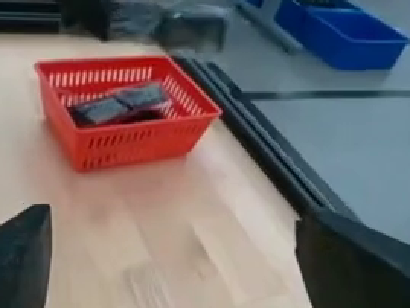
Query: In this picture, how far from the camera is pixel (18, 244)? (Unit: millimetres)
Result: In camera coordinates, pixel (18, 244) has a depth of 80 millimetres.
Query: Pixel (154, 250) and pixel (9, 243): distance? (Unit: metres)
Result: As the crow flies, pixel (154, 250) to pixel (9, 243) is 0.31 metres.
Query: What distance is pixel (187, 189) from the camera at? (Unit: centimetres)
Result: The camera sees pixel (187, 189) at a depth of 46 centimetres.
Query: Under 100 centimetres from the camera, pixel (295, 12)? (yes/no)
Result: No.
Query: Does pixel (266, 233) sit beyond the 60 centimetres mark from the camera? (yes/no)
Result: No.
